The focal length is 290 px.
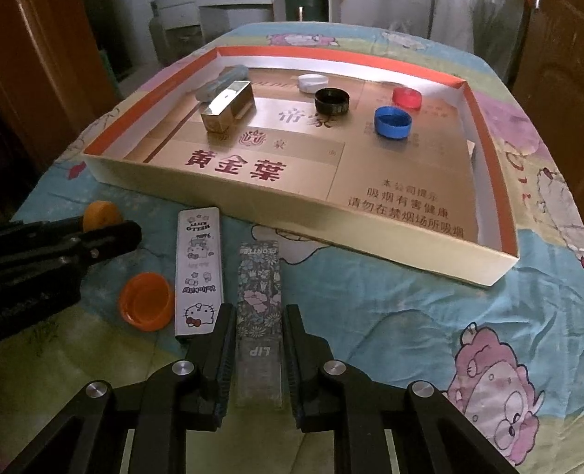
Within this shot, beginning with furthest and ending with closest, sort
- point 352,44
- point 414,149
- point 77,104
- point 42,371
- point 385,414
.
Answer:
point 352,44, point 77,104, point 414,149, point 42,371, point 385,414

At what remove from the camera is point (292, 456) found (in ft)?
0.32

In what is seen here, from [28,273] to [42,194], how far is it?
7.93 inches

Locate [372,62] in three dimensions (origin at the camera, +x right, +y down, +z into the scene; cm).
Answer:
(9.1, -18.6, 25.9)

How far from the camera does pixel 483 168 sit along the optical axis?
176mm

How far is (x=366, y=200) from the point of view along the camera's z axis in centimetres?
17.6

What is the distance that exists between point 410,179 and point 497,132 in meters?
0.17

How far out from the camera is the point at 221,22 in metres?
1.54

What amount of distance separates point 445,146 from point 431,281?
12.7 cm

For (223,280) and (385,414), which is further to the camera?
(223,280)

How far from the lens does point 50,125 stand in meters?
0.22

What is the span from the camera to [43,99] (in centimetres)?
19.5

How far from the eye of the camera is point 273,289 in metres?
0.13

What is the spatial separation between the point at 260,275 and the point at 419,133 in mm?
181

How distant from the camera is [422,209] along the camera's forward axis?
0.559 ft

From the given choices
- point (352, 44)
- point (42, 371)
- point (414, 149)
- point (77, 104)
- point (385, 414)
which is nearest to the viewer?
point (385, 414)

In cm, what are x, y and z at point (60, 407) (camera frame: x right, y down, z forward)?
(-12.5, 9.6, 9.8)

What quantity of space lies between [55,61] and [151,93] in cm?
13.5

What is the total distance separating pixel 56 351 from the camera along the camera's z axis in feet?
0.39

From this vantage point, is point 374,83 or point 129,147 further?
point 374,83

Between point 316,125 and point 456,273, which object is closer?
point 456,273

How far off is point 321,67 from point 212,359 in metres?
0.31

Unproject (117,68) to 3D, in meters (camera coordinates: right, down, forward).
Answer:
(-1.590, -1.614, 1.984)
